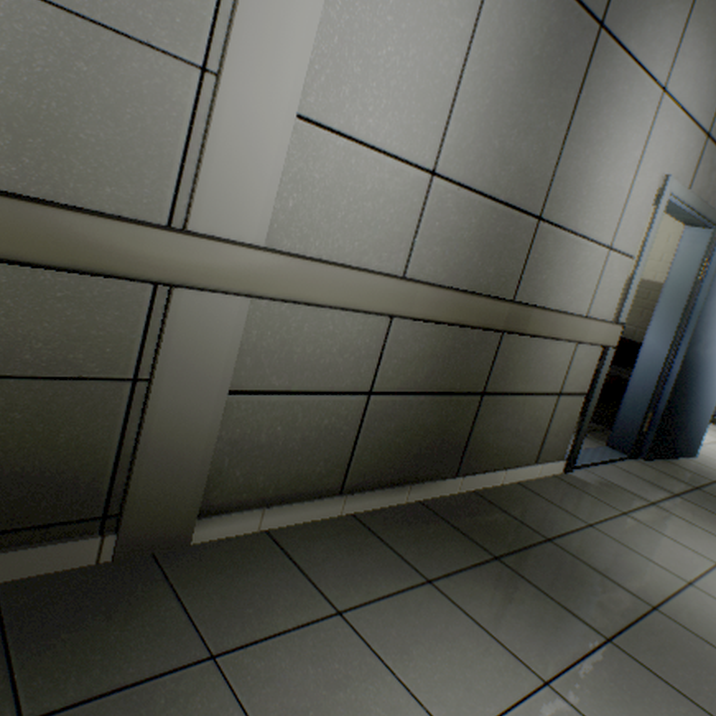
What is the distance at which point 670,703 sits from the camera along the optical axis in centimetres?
208

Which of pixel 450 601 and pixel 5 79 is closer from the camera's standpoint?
pixel 5 79

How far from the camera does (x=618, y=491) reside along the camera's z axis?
13.5 feet

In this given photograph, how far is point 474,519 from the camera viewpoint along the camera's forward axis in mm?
2966

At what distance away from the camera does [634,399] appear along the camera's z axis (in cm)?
503

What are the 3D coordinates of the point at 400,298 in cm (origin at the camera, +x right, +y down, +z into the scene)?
(17, -26, 228)

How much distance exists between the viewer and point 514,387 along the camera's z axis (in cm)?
330

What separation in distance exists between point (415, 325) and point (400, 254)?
1.24 feet

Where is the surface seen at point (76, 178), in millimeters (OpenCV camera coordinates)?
(-762, -485, 1301)

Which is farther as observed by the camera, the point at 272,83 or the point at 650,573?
the point at 650,573

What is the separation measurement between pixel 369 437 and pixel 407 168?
1222 millimetres

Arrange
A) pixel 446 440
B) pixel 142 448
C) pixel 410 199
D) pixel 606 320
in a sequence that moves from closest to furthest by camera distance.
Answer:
pixel 142 448, pixel 410 199, pixel 446 440, pixel 606 320

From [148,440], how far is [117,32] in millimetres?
1225

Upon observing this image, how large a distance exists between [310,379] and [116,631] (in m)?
1.06

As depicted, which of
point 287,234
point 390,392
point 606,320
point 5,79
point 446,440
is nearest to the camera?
point 5,79

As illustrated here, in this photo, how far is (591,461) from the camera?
4547 millimetres

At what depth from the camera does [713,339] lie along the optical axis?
5.11 m

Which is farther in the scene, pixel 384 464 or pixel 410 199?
pixel 384 464

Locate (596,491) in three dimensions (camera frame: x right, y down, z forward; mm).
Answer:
(1611, 888, 3981)

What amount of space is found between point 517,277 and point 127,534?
225 centimetres

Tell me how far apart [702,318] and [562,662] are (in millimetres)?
3764

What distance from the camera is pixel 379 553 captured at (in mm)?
2363

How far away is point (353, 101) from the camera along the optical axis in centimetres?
182
